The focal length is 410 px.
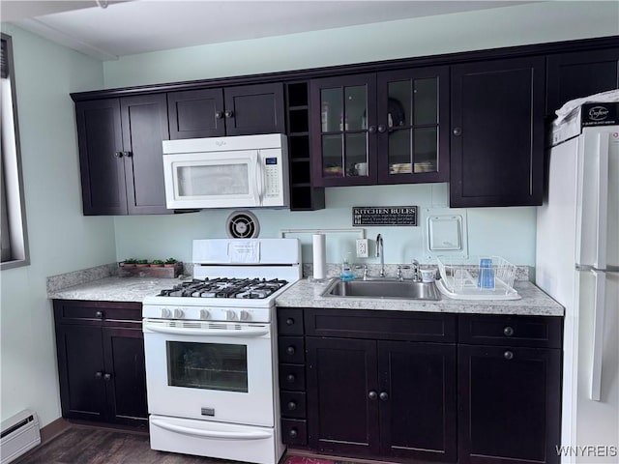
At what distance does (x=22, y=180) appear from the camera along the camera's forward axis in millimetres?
2441

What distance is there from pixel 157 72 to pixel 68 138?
2.57ft

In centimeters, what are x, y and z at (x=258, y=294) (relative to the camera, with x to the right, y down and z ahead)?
(-28, 34, 226)

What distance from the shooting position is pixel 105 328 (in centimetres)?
254

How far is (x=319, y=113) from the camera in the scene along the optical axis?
2410 mm

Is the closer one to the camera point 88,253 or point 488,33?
point 488,33

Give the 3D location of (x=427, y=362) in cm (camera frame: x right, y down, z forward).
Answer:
(60, 65, 207)

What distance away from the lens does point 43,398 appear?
2.55 metres

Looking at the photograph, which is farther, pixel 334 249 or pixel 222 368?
pixel 334 249

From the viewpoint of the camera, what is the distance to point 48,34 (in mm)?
2572

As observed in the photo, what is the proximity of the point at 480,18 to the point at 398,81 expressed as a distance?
721 millimetres

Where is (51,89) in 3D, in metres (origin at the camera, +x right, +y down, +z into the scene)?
(-1.67, -0.92, 2.67)

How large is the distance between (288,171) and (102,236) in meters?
1.59

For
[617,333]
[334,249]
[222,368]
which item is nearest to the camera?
[617,333]

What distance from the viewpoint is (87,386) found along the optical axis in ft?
8.58

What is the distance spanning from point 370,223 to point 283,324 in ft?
3.00

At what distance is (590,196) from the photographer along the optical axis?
1.68 meters

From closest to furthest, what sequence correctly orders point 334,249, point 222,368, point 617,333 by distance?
1. point 617,333
2. point 222,368
3. point 334,249

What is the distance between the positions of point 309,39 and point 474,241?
5.58ft

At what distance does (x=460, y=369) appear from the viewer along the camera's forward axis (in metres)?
2.04

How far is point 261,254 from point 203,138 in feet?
2.74

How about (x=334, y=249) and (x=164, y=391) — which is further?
(x=334, y=249)

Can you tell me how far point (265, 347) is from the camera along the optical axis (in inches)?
85.3
